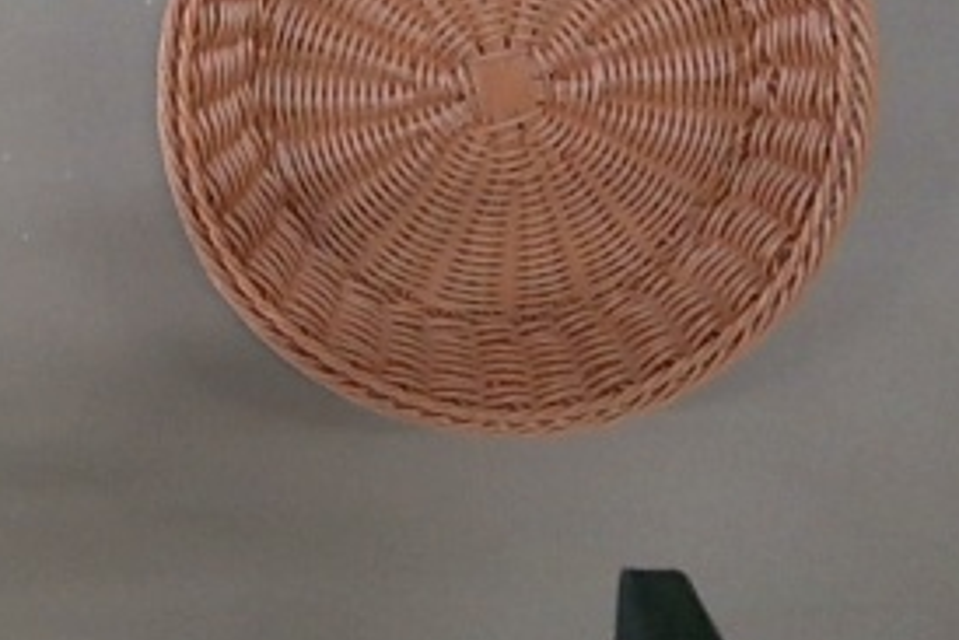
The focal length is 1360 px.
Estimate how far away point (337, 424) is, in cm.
64.7
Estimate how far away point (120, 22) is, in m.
0.614
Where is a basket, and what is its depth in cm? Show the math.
Position in the image: (516, 33)
Opposite edges: (162, 82), (873, 82)
Size in pixels = 873 - 162 = 711 px
Real size ≈ 28.9 cm
Depth = focal length × real size / size in pixels = 1360 × 28.9 / 711 = 55.3 cm
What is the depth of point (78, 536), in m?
0.665
